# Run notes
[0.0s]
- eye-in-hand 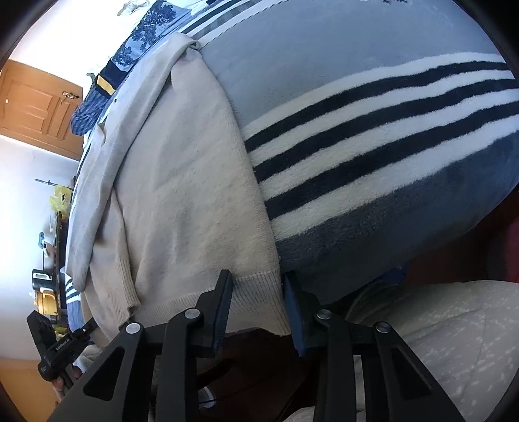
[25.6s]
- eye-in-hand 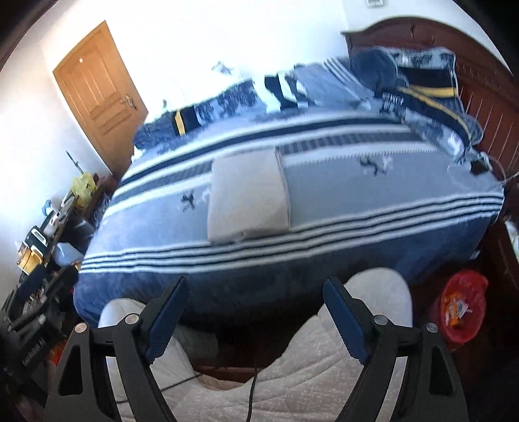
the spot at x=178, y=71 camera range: 143.2 centimetres.
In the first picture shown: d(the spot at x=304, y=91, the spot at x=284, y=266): 11.6 centimetres.
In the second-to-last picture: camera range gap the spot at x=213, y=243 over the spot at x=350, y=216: 3.1 centimetres.
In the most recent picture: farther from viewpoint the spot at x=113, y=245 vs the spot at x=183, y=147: The spot at x=183, y=147.
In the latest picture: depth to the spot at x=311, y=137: 72.4 centimetres.
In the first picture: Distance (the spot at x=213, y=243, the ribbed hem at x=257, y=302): 4.5 centimetres.
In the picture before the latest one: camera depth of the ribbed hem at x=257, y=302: 11.0 centimetres.
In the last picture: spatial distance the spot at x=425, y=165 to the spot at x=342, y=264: 49.8 centimetres.
